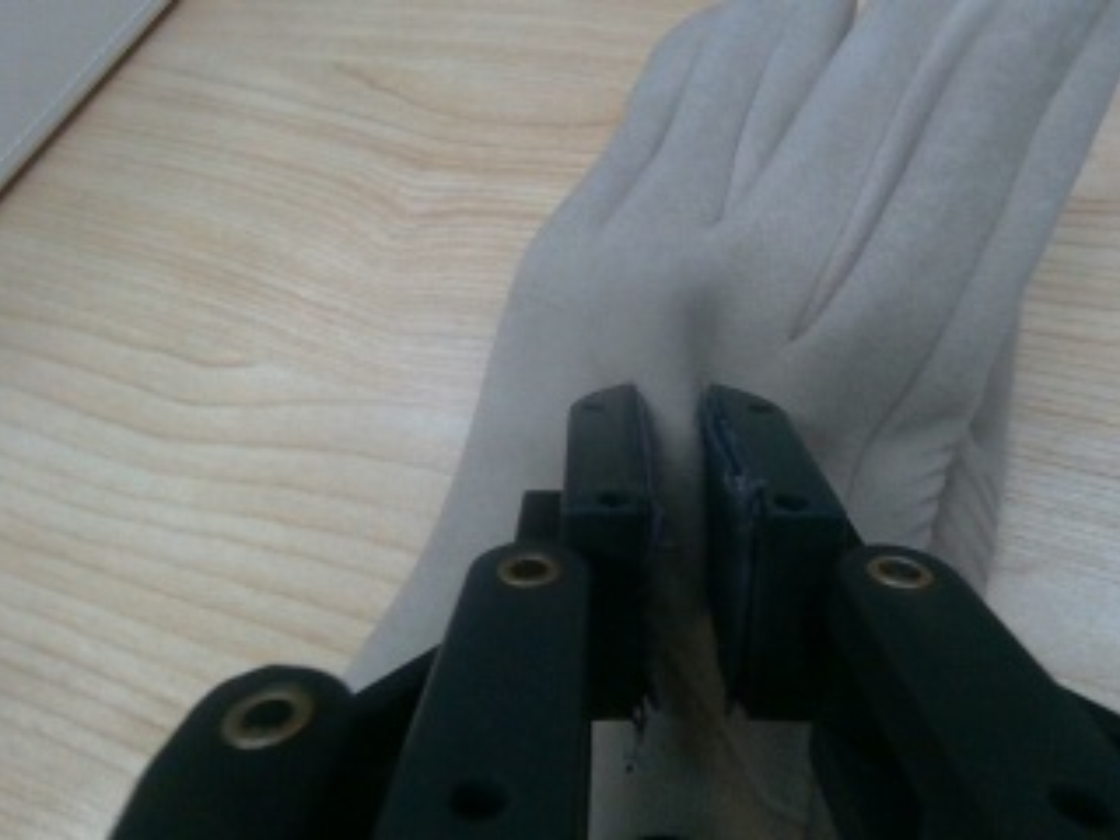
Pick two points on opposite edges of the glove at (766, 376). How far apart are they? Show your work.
Actual span: about 8.5 cm
Edges: (518, 272), (1002, 475)
Span in the image = sqrt((1002 - 518)^2 + (475 - 272)^2) = 525 px
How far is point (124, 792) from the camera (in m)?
0.128
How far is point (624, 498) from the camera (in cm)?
7.7
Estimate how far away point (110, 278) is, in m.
0.188
